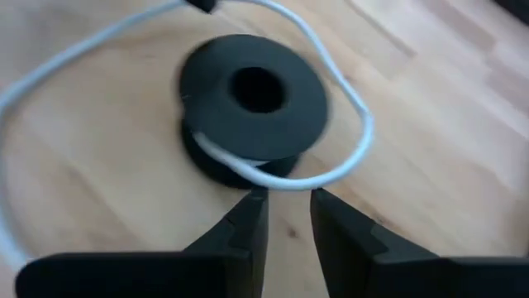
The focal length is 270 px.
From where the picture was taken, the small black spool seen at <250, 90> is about 0.12 metres away.
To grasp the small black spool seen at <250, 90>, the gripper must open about 0.06 metres.
